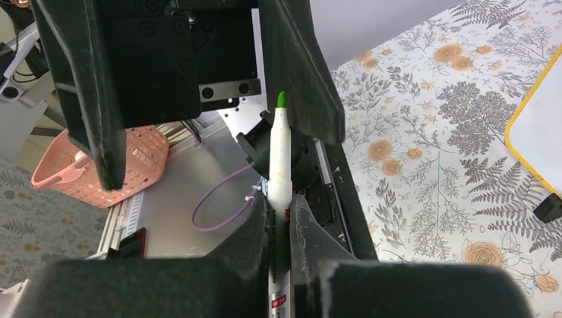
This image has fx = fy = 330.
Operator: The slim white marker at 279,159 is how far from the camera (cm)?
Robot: ~12.5 cm.
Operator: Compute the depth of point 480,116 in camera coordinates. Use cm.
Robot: ~46.2 cm.
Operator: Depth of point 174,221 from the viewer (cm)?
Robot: ~68.6 cm.
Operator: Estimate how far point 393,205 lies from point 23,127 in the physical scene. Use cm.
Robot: ~251.0 cm.
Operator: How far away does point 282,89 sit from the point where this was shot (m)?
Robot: ~0.145 m.
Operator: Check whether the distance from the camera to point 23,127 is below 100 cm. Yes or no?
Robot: No.
